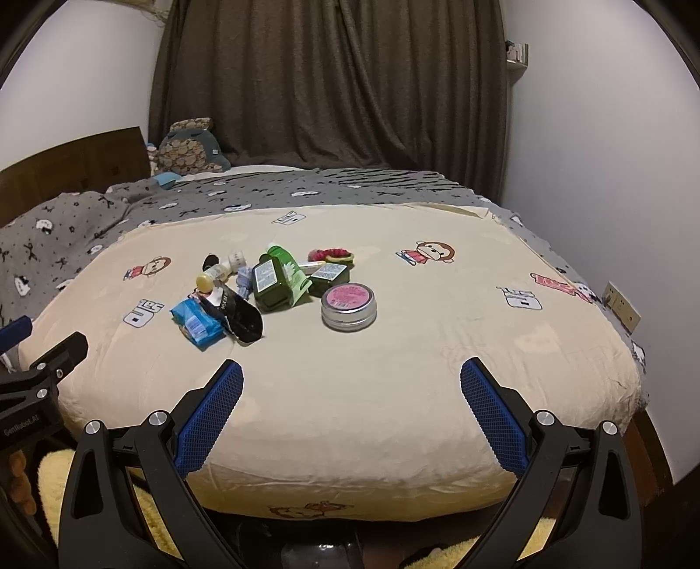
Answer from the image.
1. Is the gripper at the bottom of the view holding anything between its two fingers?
No, nothing
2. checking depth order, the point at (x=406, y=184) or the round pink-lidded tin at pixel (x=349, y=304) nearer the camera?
The round pink-lidded tin at pixel (x=349, y=304).
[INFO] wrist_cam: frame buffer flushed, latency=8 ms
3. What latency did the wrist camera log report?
The log reported a latency of 8 ms.
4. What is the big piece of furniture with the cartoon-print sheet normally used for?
Sleeping
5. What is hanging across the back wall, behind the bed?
A dark brown curtain
